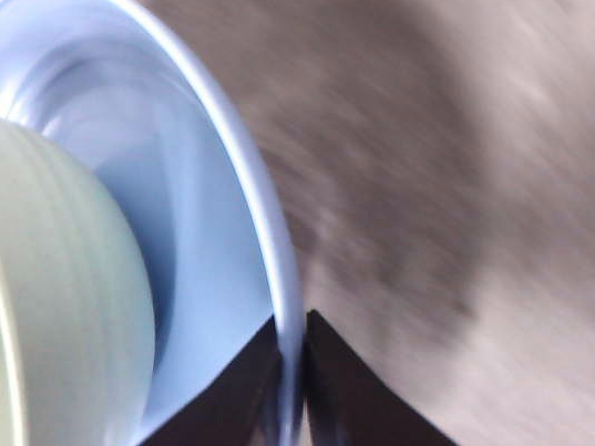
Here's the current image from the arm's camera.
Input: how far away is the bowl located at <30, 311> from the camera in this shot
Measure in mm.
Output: Maybe 108 mm.
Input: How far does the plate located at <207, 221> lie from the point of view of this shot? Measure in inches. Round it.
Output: It's roughly 6 in from the lens.
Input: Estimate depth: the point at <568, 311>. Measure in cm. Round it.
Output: About 13 cm.
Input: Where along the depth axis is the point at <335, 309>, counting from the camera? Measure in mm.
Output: It's roughly 170 mm from the lens.
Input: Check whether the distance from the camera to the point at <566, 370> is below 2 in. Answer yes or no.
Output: No.
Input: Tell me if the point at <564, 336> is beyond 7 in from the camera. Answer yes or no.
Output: No.
